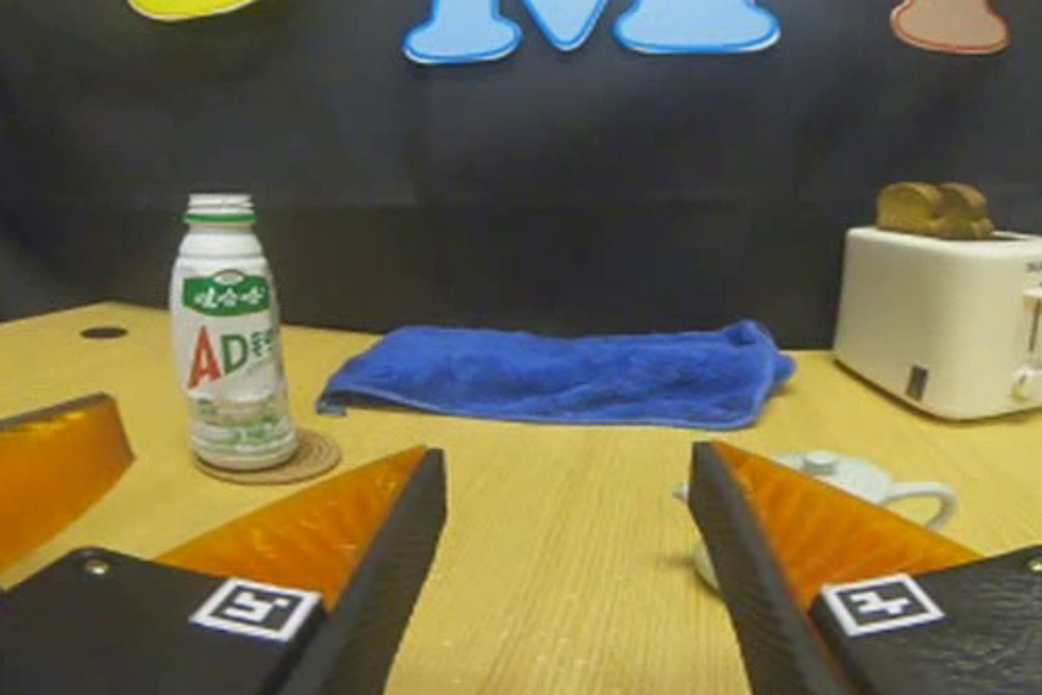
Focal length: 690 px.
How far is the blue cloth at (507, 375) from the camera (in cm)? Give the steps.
Real size ≈ 34.5 cm
Edges: (335, 375), (790, 375)
Apparent size = 790 - 335 = 455 px
Depth = focal length · real size / apparent size = 690 · 34.5 / 455 = 52.3 cm
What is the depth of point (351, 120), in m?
0.66
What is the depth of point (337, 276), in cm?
70.2
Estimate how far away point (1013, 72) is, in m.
0.55
